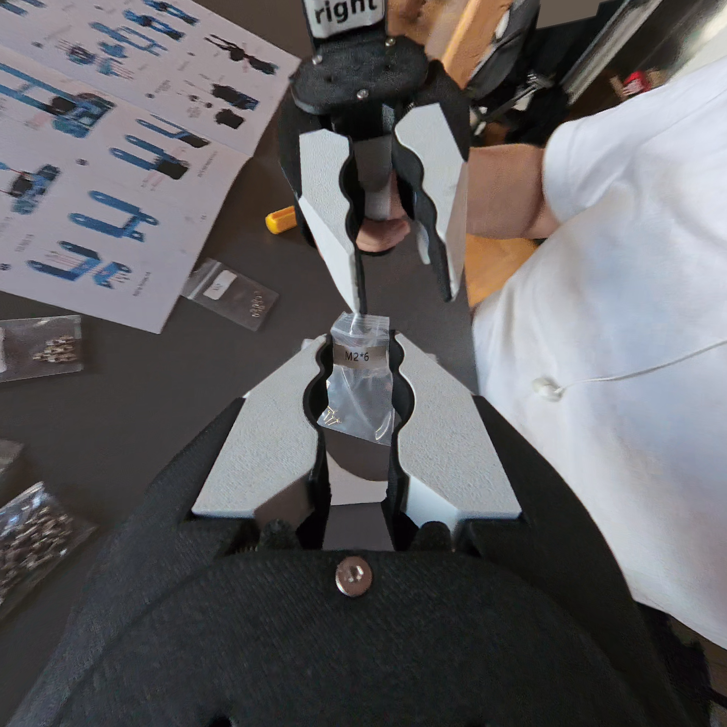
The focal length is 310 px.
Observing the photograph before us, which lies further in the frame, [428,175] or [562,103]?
[562,103]

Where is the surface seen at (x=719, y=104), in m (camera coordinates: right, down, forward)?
(0.247, -0.179, 0.211)

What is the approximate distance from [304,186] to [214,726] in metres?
0.163

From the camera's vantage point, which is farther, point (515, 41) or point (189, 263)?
point (515, 41)

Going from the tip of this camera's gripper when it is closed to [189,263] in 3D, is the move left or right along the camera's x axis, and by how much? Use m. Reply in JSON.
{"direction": "left", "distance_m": 0.133}

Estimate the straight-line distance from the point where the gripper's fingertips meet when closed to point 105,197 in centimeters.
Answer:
23.1

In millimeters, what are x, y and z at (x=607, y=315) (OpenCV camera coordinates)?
(177, -34, 221)

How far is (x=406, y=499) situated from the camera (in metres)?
0.072

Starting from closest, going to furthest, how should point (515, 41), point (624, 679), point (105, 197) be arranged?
point (624, 679), point (105, 197), point (515, 41)

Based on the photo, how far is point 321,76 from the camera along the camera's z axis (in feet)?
0.531

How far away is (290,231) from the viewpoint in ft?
0.925

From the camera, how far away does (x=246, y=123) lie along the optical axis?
12.25 inches

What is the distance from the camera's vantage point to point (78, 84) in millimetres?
248

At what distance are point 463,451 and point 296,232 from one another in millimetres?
268

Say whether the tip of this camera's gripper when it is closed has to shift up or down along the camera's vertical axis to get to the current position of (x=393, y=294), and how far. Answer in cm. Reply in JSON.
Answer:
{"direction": "up", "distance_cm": 5.3}

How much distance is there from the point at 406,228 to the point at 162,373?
0.639ft

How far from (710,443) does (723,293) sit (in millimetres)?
86

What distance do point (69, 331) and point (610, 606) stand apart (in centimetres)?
27.1

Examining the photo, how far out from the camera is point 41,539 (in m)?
0.151

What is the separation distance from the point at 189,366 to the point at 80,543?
4.24 inches

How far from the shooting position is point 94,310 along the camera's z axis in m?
0.200

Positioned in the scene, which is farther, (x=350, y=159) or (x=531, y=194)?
(x=531, y=194)

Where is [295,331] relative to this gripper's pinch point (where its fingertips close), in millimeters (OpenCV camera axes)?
(-54, -11, 93)

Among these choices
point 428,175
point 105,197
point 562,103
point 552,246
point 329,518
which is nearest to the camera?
point 428,175

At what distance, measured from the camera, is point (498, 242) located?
2370 millimetres

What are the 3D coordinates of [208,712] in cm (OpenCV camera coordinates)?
(-1.9, 4.3, 3.8)

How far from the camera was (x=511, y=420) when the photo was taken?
0.262m
